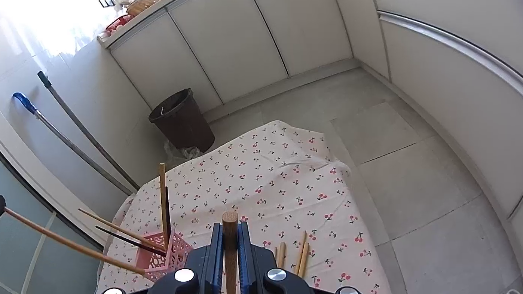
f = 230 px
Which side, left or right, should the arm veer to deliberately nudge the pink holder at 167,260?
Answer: Left
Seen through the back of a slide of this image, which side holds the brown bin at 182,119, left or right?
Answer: Right
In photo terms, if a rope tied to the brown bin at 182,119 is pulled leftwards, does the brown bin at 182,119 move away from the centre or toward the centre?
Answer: Away from the centre
